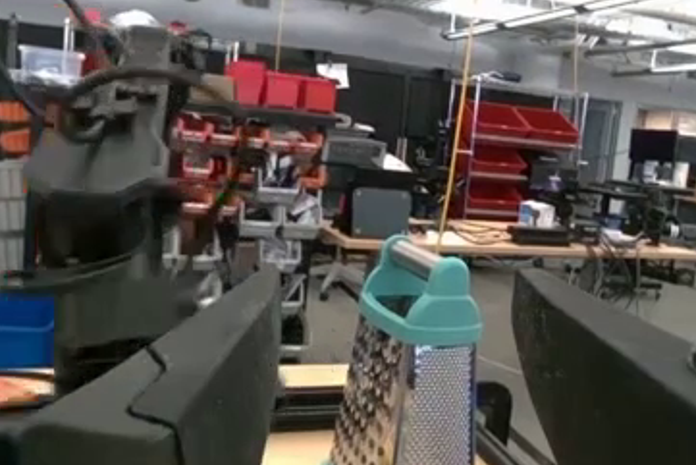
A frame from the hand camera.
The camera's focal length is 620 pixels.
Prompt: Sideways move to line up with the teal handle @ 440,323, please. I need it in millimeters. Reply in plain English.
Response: With respect to the gripper tips, the lateral displacement of the teal handle @ 440,323 is 74 mm to the right.

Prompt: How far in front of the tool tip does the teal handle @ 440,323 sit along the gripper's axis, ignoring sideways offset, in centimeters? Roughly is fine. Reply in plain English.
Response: The teal handle @ 440,323 lies ahead of the gripper tips, along the gripper axis, by 34 cm.

